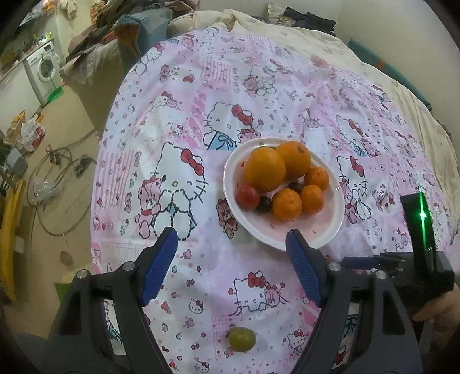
> To reach the red tomato at <246, 195>, which way would the cloth at <174, 126> need to slide across the image, right or left?
Right
> which way does the red tomato at <246, 195> need to move to get to the white plate at <318, 229>? left or right?
Right
> Is the width of the red tomato at <246, 195> under 2 cm?
No
> On screen, must the cloth at <174, 126> move down or up to reach the red tomato at <246, 195>?
Down
> In the displayed image, does the white plate at <318, 229> lie down or up relative to the cloth at <174, 126>?
Down
